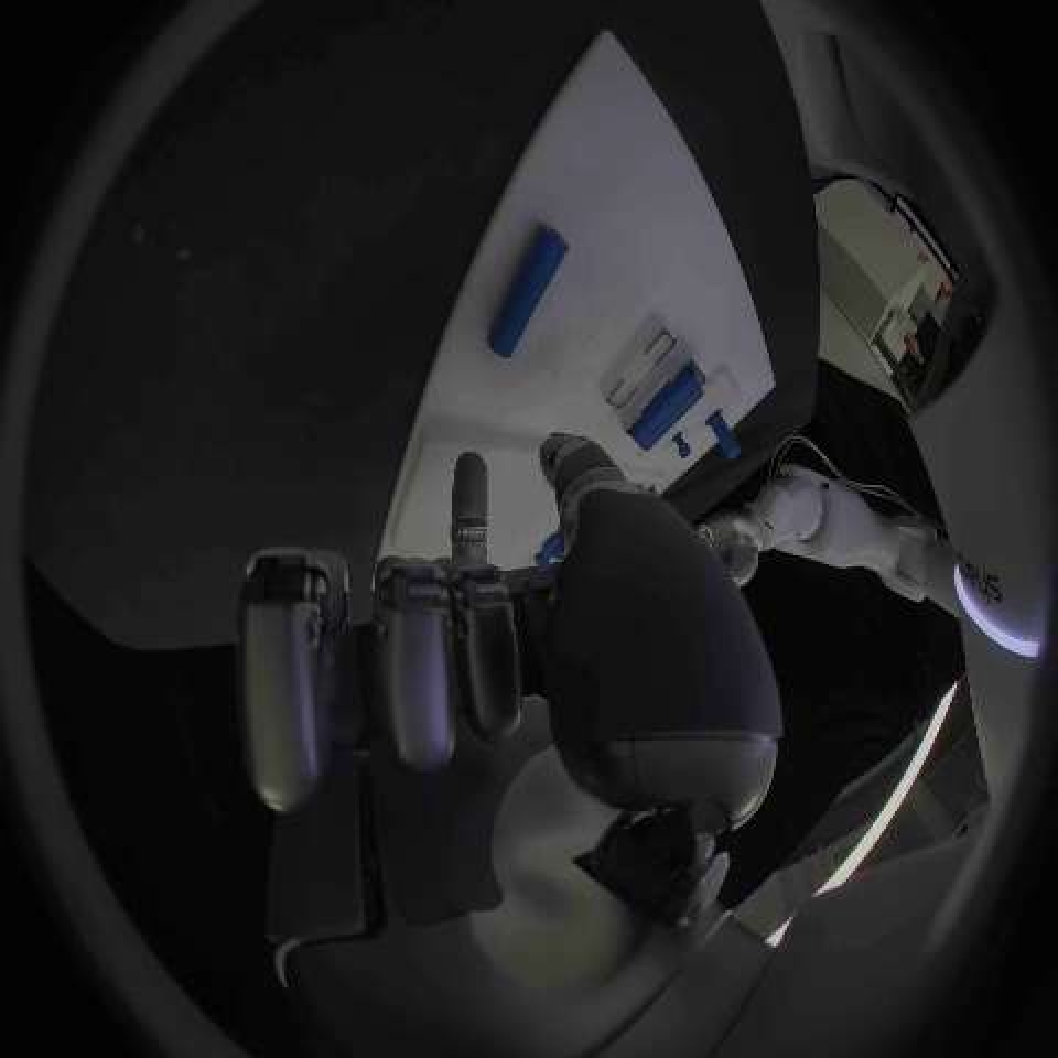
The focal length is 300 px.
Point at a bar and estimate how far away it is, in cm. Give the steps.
Location: (527, 289)
Opposite edges: (495, 351), (555, 231)
Span in the image = √((555 - 495)² + (351 - 231)²) = 134 px
Actual span ≈ 5.0 cm
Distance = focal length × actual span / span in the image = 300 × 5.0 / 134 = 11.2 cm
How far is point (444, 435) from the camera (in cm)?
17.2
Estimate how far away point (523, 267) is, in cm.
10.5
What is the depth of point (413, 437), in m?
0.168
